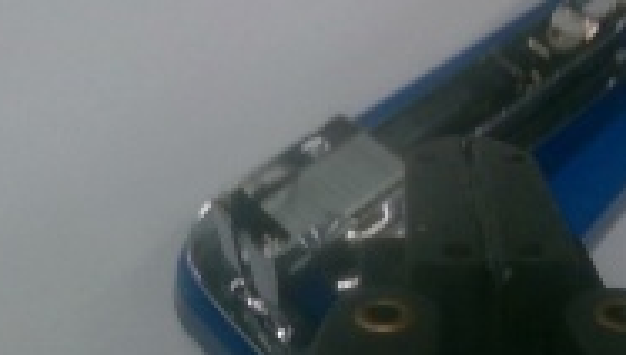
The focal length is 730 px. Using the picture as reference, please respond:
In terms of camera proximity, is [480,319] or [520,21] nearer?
[480,319]

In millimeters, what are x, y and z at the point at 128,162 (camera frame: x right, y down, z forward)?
(-42, -4, 173)

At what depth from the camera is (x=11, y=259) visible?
159 millimetres

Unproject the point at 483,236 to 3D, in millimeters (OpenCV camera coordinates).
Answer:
(19, 7, 80)

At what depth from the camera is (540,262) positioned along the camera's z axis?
0.243 ft

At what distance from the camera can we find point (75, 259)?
0.16m

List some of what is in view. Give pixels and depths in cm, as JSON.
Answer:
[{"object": "stapler", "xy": [620, 38], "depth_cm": 14.8}]

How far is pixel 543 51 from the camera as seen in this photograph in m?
0.14

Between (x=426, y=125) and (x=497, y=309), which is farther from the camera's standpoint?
(x=426, y=125)

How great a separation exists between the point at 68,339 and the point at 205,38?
89mm

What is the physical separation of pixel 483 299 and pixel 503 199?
1.6 cm

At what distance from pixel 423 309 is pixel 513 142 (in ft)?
0.24

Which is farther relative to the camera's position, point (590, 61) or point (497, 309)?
point (590, 61)

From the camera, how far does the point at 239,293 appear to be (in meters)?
0.13

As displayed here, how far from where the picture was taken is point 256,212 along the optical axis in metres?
0.12

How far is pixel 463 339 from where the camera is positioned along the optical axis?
0.249ft

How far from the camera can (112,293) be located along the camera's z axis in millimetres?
152
